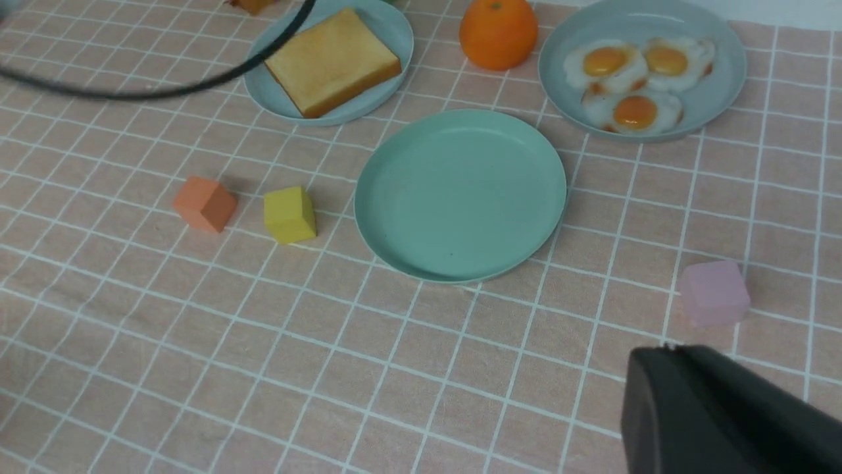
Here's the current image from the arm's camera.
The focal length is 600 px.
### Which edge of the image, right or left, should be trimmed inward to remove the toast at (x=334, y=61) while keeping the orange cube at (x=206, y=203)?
Right

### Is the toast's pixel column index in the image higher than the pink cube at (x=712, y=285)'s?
No

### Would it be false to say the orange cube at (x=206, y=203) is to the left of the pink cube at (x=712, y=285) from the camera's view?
No

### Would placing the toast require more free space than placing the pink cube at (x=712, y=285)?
Yes

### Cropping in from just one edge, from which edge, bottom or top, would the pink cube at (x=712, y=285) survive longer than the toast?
Top

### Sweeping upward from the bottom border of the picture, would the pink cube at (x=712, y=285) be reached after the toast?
No

